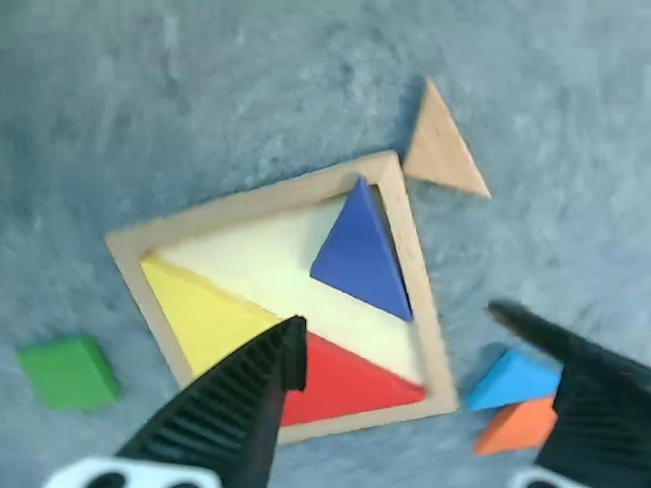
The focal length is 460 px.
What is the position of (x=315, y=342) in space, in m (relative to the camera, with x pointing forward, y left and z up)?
(0.203, 0.009, -0.043)

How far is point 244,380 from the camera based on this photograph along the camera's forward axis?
3.82 inches

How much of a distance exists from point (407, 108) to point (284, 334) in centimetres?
9.9

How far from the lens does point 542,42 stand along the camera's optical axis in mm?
158

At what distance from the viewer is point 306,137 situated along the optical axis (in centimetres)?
17.5

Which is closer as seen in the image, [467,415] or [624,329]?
[624,329]

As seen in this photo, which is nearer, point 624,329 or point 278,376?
point 278,376

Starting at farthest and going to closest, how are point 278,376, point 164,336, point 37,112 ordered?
point 164,336
point 37,112
point 278,376

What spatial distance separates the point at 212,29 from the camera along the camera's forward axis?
0.164 m

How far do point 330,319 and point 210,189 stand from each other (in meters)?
0.075

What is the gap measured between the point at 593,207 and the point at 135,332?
0.203 m

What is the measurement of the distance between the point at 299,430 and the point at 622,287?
15.5cm

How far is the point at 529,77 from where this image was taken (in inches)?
6.38

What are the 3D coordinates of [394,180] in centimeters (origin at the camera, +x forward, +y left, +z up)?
(17.1, -2.1, 2.4)

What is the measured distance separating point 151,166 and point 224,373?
0.116m

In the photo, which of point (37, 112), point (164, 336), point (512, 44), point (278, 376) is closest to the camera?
point (278, 376)

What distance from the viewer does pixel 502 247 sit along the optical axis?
0.613ft

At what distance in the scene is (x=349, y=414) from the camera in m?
0.213

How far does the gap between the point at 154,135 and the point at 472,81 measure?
0.397 feet

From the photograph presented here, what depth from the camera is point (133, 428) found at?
234 mm

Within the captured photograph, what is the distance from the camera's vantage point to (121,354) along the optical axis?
218 mm

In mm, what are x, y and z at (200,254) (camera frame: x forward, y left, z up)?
(194, 57, -4)

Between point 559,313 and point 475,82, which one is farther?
point 559,313
